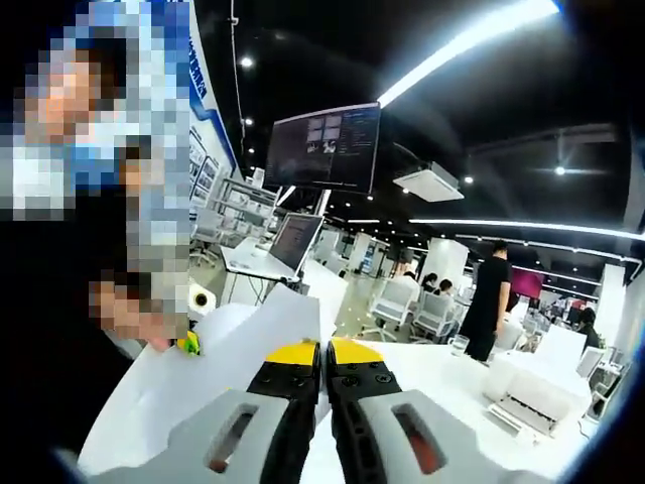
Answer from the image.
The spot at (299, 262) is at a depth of 0.74 m.
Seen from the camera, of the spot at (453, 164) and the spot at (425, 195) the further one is the spot at (425, 195).
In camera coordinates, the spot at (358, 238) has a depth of 5.23 m.
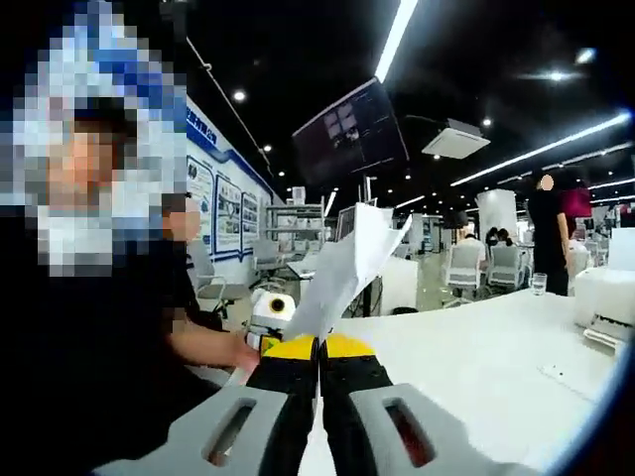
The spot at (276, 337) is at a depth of 0.30 m.
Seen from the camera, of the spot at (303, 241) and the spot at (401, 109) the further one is the spot at (303, 241).
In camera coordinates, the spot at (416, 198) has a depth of 4.70 m.
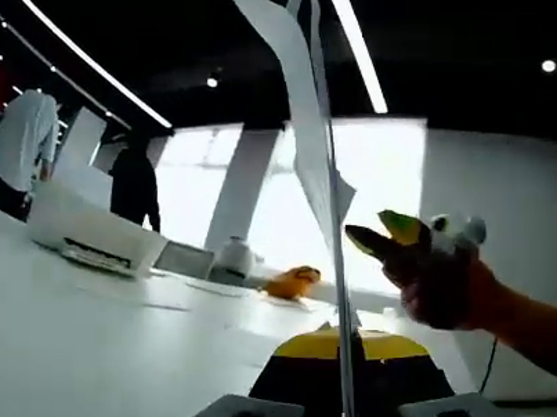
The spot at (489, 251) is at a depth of 1.91 m.
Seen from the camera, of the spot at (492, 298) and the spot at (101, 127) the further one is the spot at (101, 127).
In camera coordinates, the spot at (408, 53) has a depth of 2.18 m.
